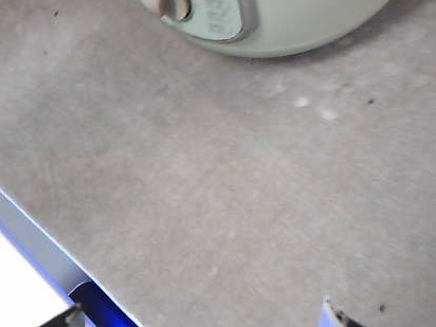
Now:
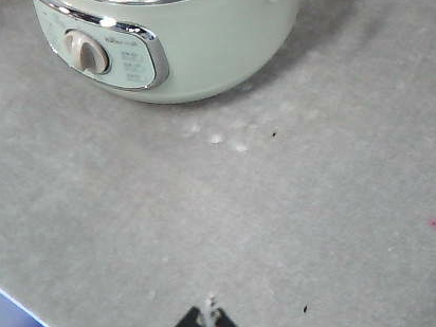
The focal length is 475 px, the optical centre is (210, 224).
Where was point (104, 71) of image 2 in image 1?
[184, 18]
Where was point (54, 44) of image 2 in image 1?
out of view
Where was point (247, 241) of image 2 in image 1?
[324, 224]
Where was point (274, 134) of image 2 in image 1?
[371, 102]
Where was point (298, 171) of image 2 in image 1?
[394, 149]
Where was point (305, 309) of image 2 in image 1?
[381, 308]
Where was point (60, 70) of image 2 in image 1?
[137, 9]
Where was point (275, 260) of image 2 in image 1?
[354, 250]
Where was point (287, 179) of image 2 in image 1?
[379, 156]
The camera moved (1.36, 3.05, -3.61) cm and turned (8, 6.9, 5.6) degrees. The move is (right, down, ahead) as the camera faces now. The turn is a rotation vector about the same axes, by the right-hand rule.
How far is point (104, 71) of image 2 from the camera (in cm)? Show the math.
In image 1: (184, 18)
Lens distortion: small
Without the rotation = (184, 18) rotated by (-8, -6.9, -5.6) degrees = (112, 96)
Disparity in y = 96 - 71 = 25 px
Pixels from centre = 96 - 224 = -128 px
Depth = (focal length * move down - pixels from centre * move ahead) / disparity = (475 * 3.05 - (-128) * (-3.61)) / 25 = (1448.75 - 462.08) / 25 = 986.67 / 25 = 39.5 cm
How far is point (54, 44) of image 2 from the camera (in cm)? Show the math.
In image 1: out of view, so can't triangulate
Depth ~ 40.1 cm
